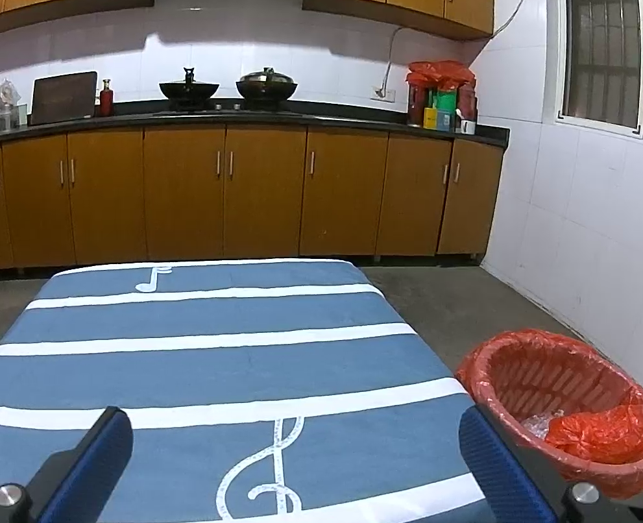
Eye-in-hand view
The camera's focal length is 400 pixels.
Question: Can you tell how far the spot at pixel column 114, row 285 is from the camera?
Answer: 55.6 cm.

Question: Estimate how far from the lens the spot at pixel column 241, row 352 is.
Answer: 42.0 cm.

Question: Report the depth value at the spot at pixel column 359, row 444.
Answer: 30.9 cm.

